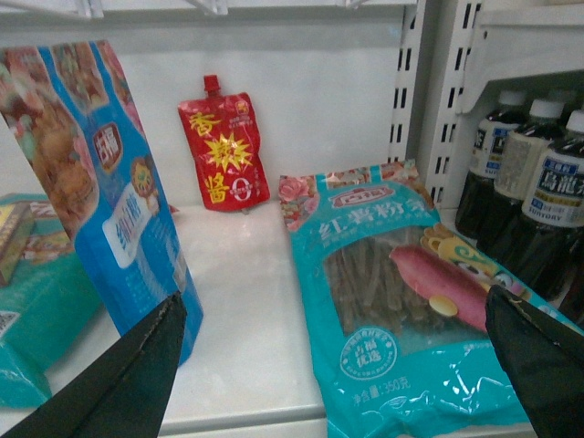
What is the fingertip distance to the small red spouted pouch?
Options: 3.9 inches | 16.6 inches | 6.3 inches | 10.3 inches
16.6 inches

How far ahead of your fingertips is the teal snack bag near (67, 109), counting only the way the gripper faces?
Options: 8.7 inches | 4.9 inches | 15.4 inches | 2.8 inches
4.9 inches

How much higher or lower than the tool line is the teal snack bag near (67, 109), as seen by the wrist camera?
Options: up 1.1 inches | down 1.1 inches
up 1.1 inches

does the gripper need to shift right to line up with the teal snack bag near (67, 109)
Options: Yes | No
No

